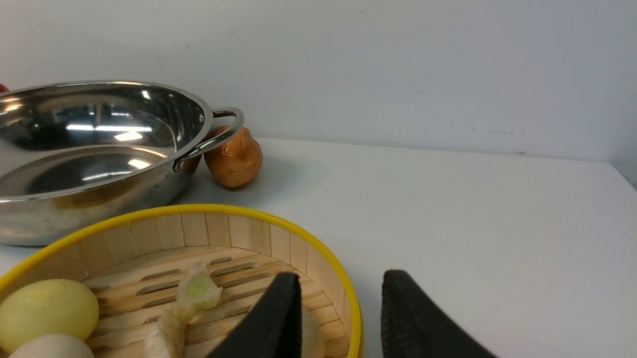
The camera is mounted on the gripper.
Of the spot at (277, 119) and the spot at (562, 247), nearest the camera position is the spot at (562, 247).
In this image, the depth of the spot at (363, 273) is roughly 36.7 cm.
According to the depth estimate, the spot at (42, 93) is 50.4 cm from the camera.
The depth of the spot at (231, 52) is 55.7 cm.
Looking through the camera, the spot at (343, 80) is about 55.7 cm away.
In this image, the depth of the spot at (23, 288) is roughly 25.9 cm.
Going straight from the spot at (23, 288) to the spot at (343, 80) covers 40.5 cm.
